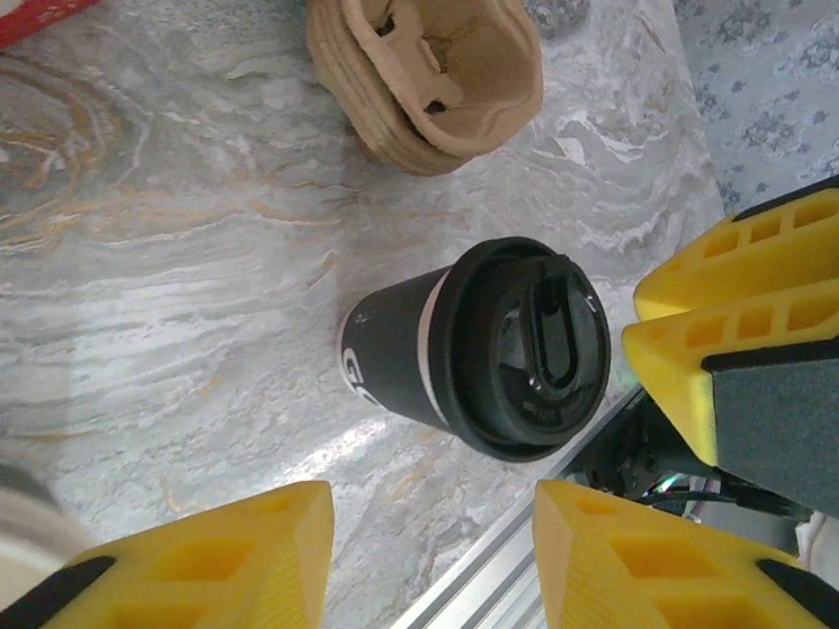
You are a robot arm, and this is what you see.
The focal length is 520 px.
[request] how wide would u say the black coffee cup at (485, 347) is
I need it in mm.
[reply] I'd estimate 109 millimetres.
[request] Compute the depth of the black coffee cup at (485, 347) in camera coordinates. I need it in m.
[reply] About 0.174 metres.
